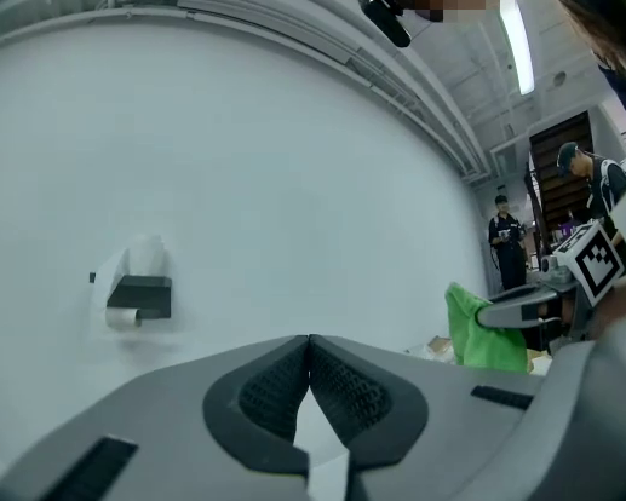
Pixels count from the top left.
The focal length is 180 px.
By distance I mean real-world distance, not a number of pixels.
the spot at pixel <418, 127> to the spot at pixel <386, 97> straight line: 71 centimetres.
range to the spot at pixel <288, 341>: 10 centimetres.
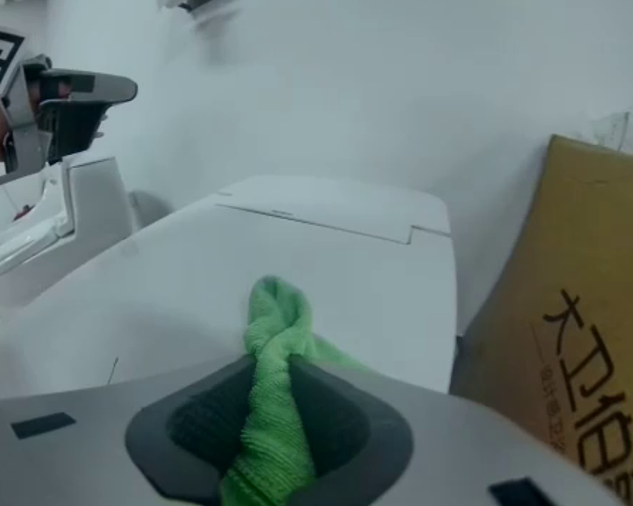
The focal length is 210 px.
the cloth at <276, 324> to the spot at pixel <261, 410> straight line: 5 centimetres.
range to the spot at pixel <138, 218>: 97 centimetres.
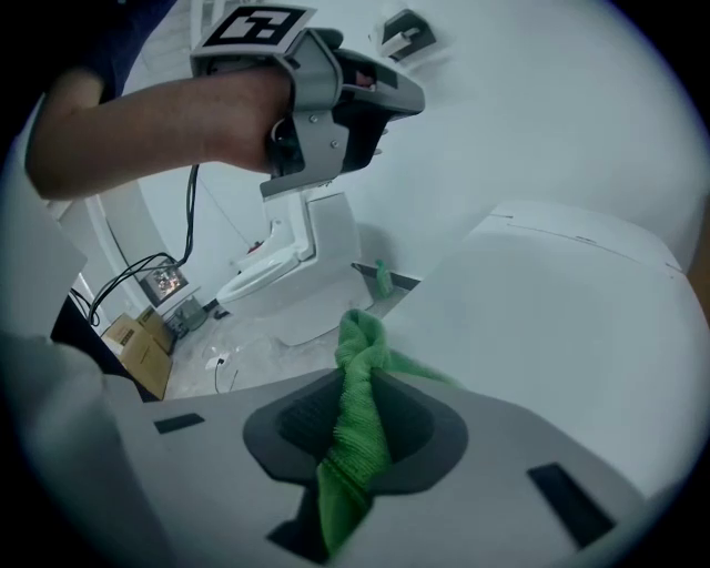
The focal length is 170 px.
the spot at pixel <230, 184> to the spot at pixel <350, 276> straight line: 215 centimetres.
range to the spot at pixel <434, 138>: 44 centimetres.
